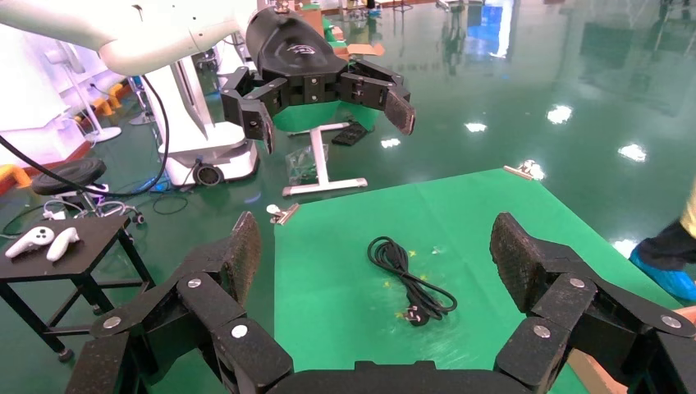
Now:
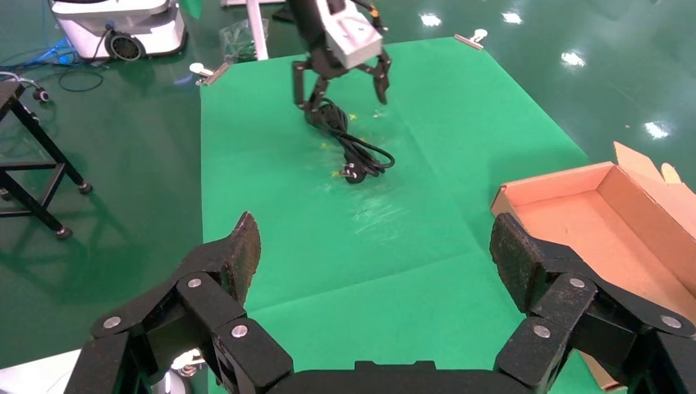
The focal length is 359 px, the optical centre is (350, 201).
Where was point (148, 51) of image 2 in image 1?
[226, 177]
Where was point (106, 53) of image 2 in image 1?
[192, 181]
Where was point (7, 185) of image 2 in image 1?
[100, 301]
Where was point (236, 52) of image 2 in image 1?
[300, 174]
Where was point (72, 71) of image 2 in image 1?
[164, 197]
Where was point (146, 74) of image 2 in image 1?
[222, 196]
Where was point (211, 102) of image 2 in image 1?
[284, 241]
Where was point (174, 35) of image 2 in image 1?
[248, 163]
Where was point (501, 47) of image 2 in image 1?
[551, 158]
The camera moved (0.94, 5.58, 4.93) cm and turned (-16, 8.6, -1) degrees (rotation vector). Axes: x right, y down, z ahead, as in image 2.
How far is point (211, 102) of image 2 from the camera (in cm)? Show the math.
Match in image 1: (284, 241)
Lens distortion: small
Corrected for the turn = (284, 241) rotated by (16, -8.6, 1) degrees = (225, 138)
Parallax in y = 138 − 102 = 36 px
Pixels from centre = 138 − 201 = -63 px
Depth = (focal length × move down − pixels from centre × move ahead) ÷ parallax = (359 × 5.58 − (-63) × 4.93) ÷ 36 = (2003.22 − (-310.59)) ÷ 36 = 2313.81 ÷ 36 = 64.3 cm
